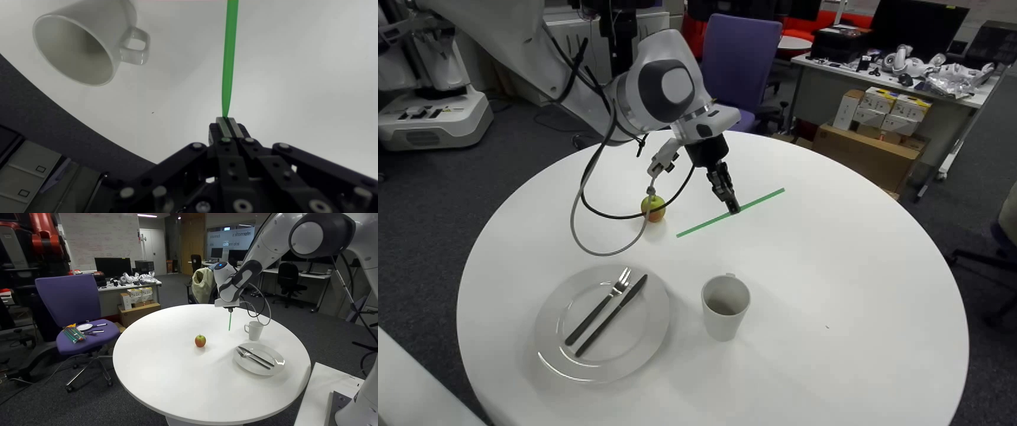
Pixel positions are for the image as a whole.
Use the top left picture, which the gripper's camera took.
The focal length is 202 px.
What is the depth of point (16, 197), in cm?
231.2
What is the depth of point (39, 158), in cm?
259.7
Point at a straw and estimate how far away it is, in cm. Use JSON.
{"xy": [230, 55], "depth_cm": 16.0}
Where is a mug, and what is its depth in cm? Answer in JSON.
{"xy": [101, 24], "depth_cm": 20.9}
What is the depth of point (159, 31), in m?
0.295
